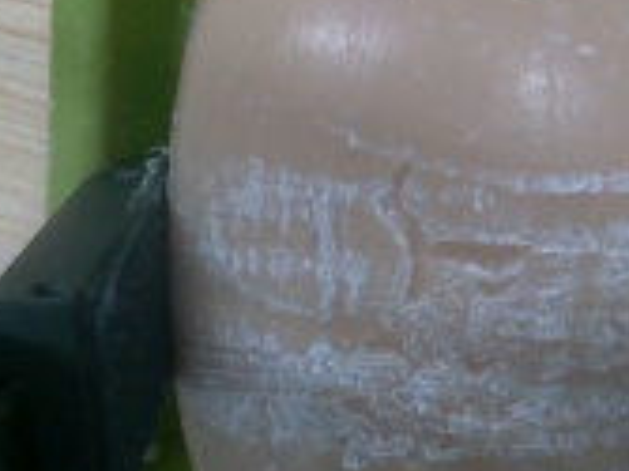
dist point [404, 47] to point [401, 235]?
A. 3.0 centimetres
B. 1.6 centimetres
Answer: B. 1.6 centimetres
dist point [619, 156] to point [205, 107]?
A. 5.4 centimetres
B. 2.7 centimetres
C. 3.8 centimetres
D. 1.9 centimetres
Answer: C. 3.8 centimetres
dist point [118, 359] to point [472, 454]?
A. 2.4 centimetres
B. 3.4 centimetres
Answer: B. 3.4 centimetres
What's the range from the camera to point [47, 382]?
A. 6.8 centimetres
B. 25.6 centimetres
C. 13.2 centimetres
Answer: A. 6.8 centimetres
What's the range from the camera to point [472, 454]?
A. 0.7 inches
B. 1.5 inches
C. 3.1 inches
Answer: C. 3.1 inches
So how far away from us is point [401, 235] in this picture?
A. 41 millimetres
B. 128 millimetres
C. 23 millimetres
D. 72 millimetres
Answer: D. 72 millimetres
